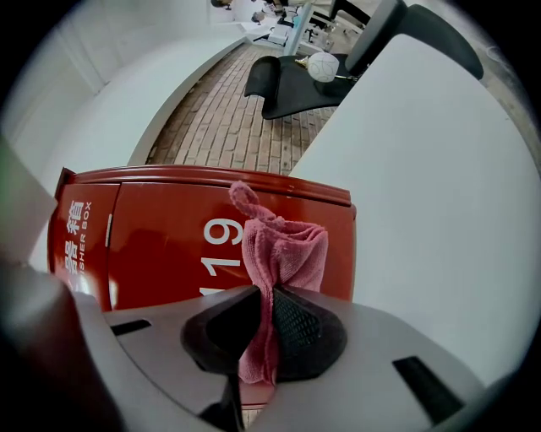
1. How far does the pink cloth at (284, 254) sit from the spot at (377, 217)?
around 13.0 centimetres
2. Point to the fire extinguisher box, then give the depth in centimeters.
(161, 241), 10.0 centimetres
3. What distance separates the spot at (314, 162) from the camera?
around 29.6 centimetres
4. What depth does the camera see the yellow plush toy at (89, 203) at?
no yellow plush toy in this image
